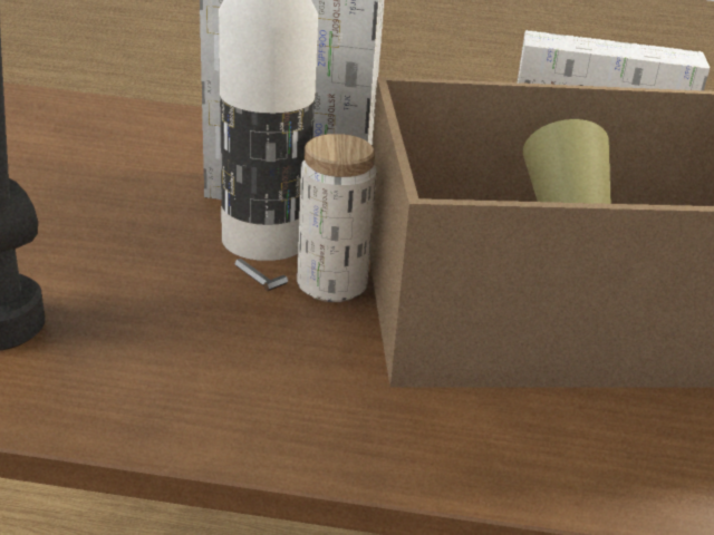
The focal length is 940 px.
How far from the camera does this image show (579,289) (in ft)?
2.394

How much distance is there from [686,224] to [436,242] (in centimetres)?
19.2

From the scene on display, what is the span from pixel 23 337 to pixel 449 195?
16.99 inches

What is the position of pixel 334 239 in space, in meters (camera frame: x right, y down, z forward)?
(-0.020, -0.025, 0.827)

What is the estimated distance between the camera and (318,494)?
2.169 ft

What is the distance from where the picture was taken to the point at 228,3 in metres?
0.819

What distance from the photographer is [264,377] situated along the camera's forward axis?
2.524 ft

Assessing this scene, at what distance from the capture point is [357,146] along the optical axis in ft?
2.694

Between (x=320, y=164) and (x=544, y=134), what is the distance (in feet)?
0.712

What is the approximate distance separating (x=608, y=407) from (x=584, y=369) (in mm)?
36

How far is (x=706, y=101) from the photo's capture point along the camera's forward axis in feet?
3.046

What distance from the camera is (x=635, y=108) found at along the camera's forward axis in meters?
0.927

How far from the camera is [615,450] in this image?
2.355ft

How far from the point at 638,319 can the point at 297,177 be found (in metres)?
0.342

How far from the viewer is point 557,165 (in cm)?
84.2

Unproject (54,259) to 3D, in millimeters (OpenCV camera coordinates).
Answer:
(-288, -8, 903)

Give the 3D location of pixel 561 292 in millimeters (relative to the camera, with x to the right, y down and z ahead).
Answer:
(160, 20, 730)

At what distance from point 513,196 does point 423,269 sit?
0.293 metres
